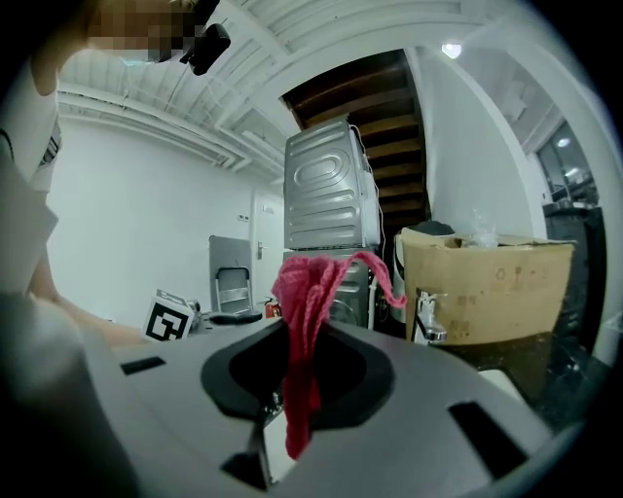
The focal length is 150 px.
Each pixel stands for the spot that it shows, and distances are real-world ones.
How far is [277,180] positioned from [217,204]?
4.210 ft

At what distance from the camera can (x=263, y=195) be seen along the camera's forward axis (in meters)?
2.641

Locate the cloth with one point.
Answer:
(308, 289)

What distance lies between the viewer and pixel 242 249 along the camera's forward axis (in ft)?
6.732

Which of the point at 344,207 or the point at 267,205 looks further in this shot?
the point at 267,205

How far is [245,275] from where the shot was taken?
2035 millimetres

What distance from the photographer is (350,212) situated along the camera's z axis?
27.25 inches

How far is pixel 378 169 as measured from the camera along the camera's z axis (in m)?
1.580

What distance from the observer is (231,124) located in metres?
1.337

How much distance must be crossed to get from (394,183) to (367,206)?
1.458m

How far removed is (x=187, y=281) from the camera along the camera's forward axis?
1.477m

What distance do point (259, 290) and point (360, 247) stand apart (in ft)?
7.051

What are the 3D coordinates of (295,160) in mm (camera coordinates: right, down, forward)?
(-52, -574, 887)

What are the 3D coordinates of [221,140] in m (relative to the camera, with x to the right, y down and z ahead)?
(-1.013, -1.319, 1.446)

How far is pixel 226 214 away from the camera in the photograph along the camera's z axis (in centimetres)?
200.1

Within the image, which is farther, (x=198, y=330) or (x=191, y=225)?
(x=191, y=225)

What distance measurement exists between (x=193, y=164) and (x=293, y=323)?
7.759 feet

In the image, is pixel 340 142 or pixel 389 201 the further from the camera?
pixel 389 201
